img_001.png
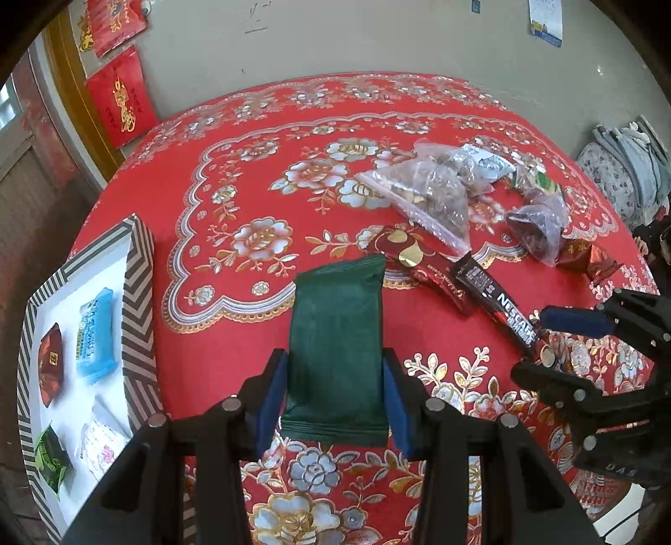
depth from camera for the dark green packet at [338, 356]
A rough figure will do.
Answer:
4 in.
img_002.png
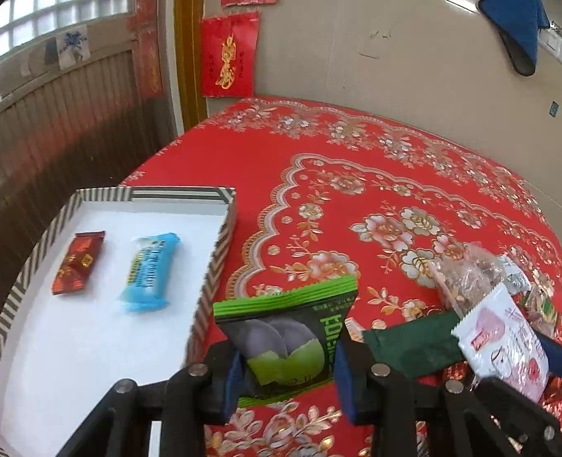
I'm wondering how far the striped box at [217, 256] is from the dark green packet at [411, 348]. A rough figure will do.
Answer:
Straight line: 7 in.
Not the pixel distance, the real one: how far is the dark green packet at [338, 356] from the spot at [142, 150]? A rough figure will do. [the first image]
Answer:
About 21 in apart.
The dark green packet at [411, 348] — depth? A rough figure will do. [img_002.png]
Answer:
Approximately 6 in.
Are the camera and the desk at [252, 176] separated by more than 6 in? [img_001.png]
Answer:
yes
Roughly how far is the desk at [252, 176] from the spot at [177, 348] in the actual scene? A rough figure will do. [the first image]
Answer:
Estimated: 7 in.
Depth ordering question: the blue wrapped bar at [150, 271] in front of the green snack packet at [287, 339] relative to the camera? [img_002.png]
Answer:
no
